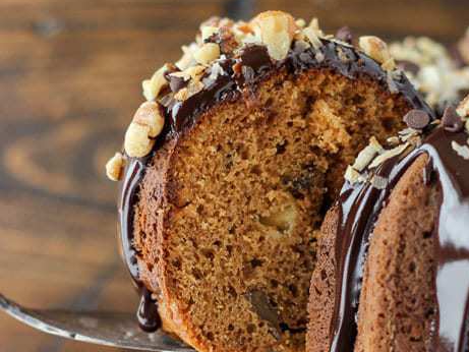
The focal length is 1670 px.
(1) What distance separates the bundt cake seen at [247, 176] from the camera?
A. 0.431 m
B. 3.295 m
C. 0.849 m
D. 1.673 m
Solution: A
